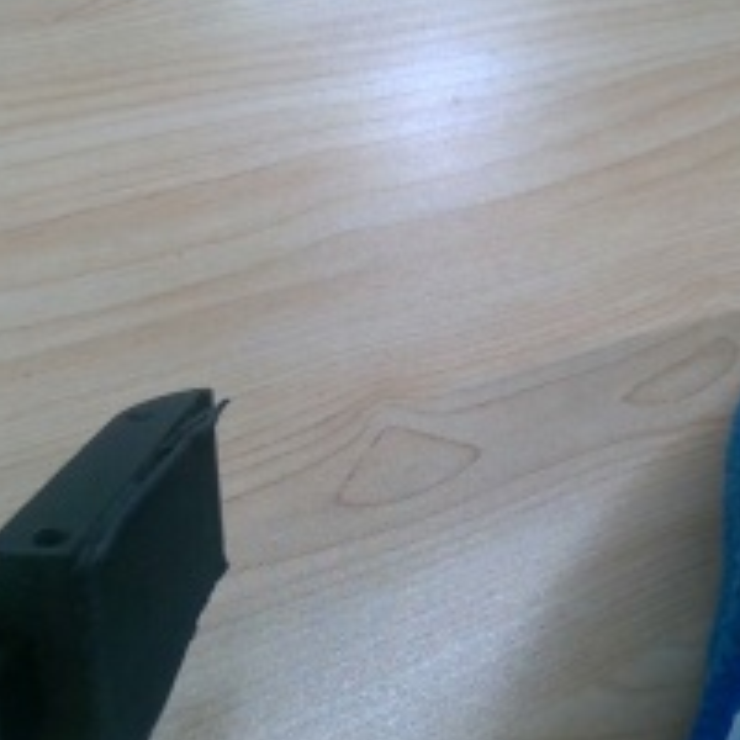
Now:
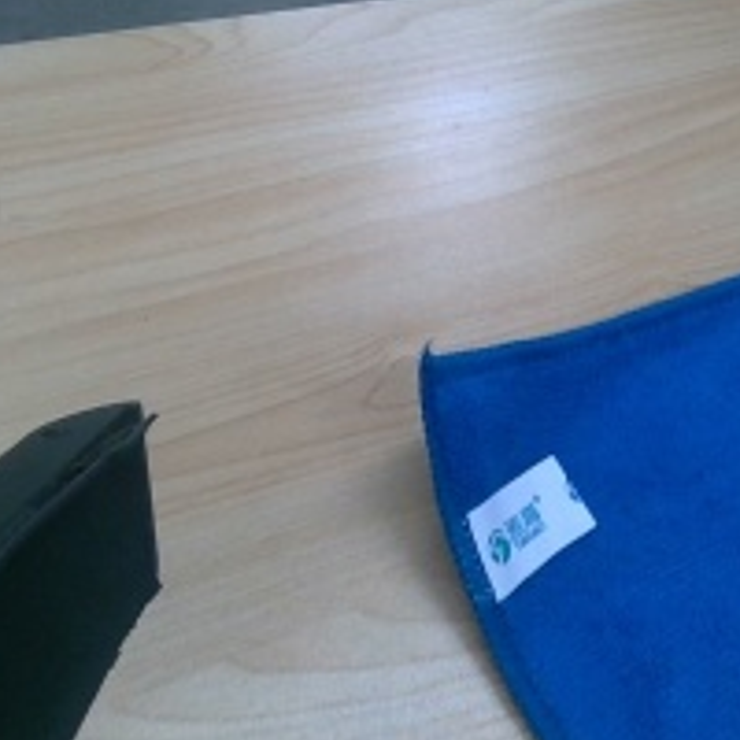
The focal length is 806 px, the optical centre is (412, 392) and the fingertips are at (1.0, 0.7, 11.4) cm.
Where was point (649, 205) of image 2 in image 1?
[701, 208]
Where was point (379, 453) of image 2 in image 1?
[359, 576]
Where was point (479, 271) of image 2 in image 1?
[489, 301]
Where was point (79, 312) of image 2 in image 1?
out of view
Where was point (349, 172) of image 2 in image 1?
[318, 161]
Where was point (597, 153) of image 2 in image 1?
[634, 139]
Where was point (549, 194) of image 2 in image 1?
[576, 193]
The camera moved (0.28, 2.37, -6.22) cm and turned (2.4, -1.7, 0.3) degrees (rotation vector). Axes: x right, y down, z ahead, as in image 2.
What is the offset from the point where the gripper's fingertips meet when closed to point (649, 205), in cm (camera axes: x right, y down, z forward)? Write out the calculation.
Match in image 1: (701, 208)
Lens distortion: small
With the camera's turn undone = (701, 208) rotated by (-2.4, 1.7, -0.3) degrees = (725, 240)
Parallax in x = 725 - 649 = 76 px
Pixels from centre = 725 - 412 = 313 px
Depth = (focal length * move right - pixels from centre * move ahead) / parallax = (806 * 0.28 - 313 * (-6.22)) / 76 = (225.68 - (-1946.86)) / 76 = 2172.54 / 76 = 28.6 cm
Right of the camera = (x - centre x) * depth / focal length = (649 - 412) * 28.6 / 806 = 8.4 cm
Down from the camera = (y - centre y) * depth / focal length = (205 - 392) * 28.6 / 806 = -6.6 cm
Offset = (right, down, depth) - fingertips = (8.4, -6.6, 28.6) - (1.0, 0.7, 11.4) = (7.4, -7.3, 17.2) cm
Would the fingertips close on that exact spot? no
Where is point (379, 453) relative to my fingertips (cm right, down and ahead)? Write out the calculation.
Match in image 1: (359, 576)
Lens distortion: small
With the camera's turn undone = (359, 576) rotated by (-2.4, 1.7, -0.3) degrees = (384, 612)
Parallax in y = 612 - 453 = 159 px
Pixels from centre = 612 - 392 = 220 px
Depth = (focal length * move down - pixels from centre * move ahead) / parallax = (806 * 2.37 - 220 * (-6.22)) / 159 = (1910.22 - (-1368.4)) / 159 = 3278.62 / 159 = 20.6 cm
Right of the camera = (x - centre x) * depth / focal length = (379 - 412) * 20.6 / 806 = -0.8 cm
Down from the camera = (y - centre y) * depth / focal length = (453 - 392) * 20.6 / 806 = 1.6 cm
Offset = (right, down, depth) - fingertips = (-0.8, 1.6, 20.6) - (1.0, 0.7, 11.4) = (-1.8, 0.9, 9.2) cm
Would the fingertips close on that exact spot? no
